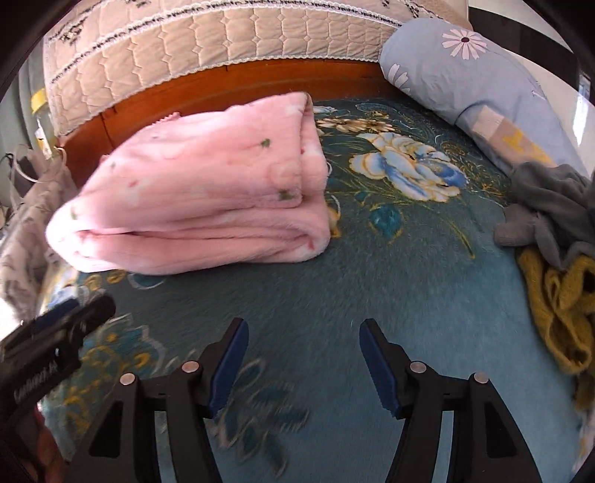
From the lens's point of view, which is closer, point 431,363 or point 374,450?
point 374,450

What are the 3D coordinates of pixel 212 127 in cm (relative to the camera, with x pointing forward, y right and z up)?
(20.4, -9.6, 14.4)

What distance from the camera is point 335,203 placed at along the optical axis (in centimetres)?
22.6

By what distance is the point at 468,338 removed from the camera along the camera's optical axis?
12.6 centimetres

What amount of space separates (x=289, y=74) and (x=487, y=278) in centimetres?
57.3

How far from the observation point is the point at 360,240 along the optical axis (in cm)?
19.1

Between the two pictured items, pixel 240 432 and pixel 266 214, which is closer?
pixel 240 432

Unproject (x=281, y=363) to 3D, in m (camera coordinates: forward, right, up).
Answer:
(0.128, -0.012, -0.062)

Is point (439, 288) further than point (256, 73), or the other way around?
point (256, 73)

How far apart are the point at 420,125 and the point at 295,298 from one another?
50.1cm

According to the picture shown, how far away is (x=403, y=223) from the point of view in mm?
204

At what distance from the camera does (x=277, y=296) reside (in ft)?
0.521

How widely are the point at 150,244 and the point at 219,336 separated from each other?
0.316ft

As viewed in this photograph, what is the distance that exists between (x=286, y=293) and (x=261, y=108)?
0.190m

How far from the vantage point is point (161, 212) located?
140 millimetres

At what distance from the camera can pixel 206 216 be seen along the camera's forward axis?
0.151 m

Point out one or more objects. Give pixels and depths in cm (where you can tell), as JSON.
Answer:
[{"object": "wooden headboard", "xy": [208, 93], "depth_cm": 36.7}, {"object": "teal floral blanket", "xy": [372, 268], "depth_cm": 17.2}, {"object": "blue daisy-print pillow", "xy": [472, 74]}, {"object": "folded pink garment", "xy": [200, 193], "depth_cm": 13.9}, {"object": "grey garment", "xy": [550, 207]}]

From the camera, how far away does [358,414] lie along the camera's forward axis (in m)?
0.105
